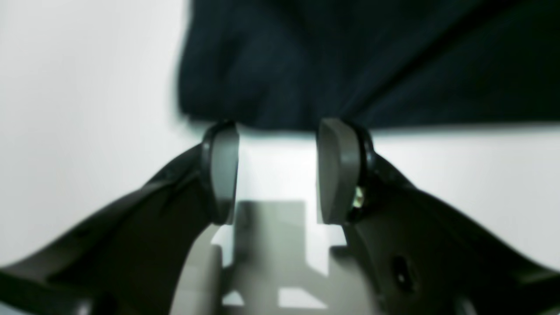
At what distance from the camera does the spot at pixel 444,134 appear? Tell me briefly.
Roughly 126 mm.

What is the Euclidean distance between the spot at pixel 528,116 and the spot at pixel 309,90? Tell me briefly.
I'd say 112 mm.

What's the depth of the spot at pixel 295,157 in this frame? Tell me briefly.
Maybe 131 mm.

Looking at this photo, what's the depth of the spot at pixel 528,116? Tell me briefly.
Maybe 118 mm.

Is the gap between the camera and the spot at pixel 249,140 smaller than 300 mm?
yes

From where this photo was taken, how far away is the spot at pixel 309,90? Tell me briefly.
It's roughly 130 mm from the lens.

